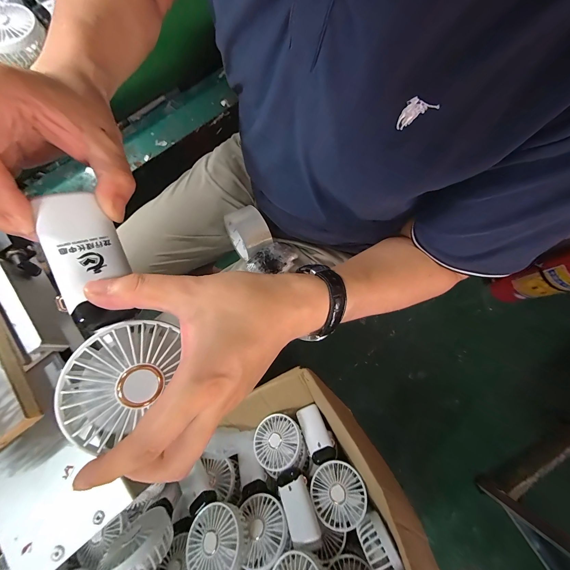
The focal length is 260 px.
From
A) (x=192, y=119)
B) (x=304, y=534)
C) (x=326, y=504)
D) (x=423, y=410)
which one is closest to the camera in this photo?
(x=304, y=534)

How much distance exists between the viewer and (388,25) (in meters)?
0.143

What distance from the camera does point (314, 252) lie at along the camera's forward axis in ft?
1.488

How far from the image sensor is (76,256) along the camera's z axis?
17.6 cm

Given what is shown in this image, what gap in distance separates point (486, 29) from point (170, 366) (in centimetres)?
25.9

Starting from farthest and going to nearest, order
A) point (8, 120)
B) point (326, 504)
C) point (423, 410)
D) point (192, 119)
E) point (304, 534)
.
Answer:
1. point (423, 410)
2. point (192, 119)
3. point (326, 504)
4. point (304, 534)
5. point (8, 120)

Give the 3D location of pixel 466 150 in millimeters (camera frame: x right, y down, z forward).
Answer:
(111, -83, 161)

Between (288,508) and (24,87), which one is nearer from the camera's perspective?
(24,87)

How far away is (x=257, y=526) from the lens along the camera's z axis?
0.407 m

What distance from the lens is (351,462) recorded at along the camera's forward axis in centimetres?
44.4

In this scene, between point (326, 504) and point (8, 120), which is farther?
point (326, 504)

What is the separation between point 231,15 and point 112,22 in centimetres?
13.1

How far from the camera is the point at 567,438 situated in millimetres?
839

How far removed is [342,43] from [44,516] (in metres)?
0.418

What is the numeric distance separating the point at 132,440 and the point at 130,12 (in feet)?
1.293

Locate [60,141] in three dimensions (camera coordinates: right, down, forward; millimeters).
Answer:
(-157, -100, 184)

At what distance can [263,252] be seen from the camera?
43.3 centimetres

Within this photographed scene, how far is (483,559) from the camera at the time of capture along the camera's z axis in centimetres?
76.2

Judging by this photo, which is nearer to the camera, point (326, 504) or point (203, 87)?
point (326, 504)

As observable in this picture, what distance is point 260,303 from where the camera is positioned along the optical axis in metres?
0.186

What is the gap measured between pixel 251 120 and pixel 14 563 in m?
0.463

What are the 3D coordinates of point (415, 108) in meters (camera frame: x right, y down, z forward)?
(0.082, -0.111, 0.166)

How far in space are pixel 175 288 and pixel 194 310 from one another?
2.0cm
